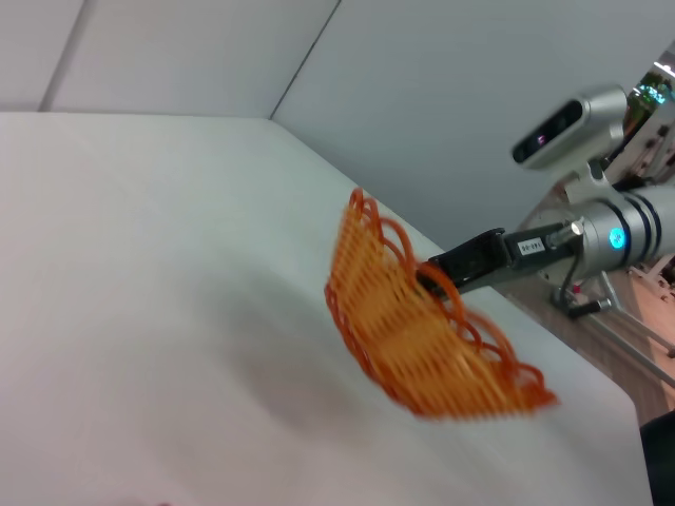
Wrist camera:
1. Could you estimate how far the spot at [319, 57] is from the camera? Round it. Don't use digits.
Eighty-five centimetres
2. What's the camera's distance to the spot at [73, 456]? Round it. Don't use digits.
Twenty-seven centimetres
3. Give the depth of the spot at [334, 385] relative to the camera. Round it. Don't use digits.
Forty-two centimetres
4. In this picture, how far from the camera is the spot at [102, 400]? Round it. Don't use digits.
Thirty centimetres
